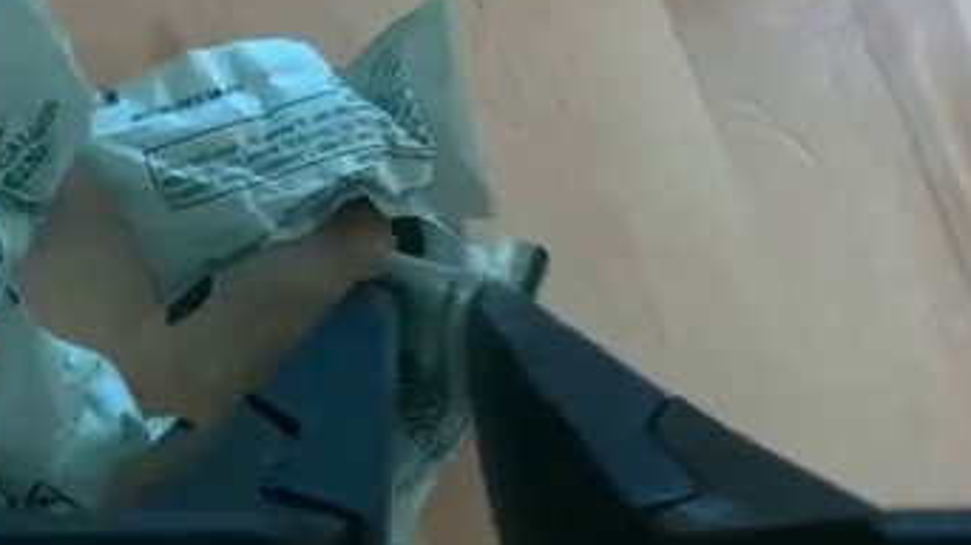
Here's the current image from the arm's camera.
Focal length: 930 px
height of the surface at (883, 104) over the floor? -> 0.0 cm.
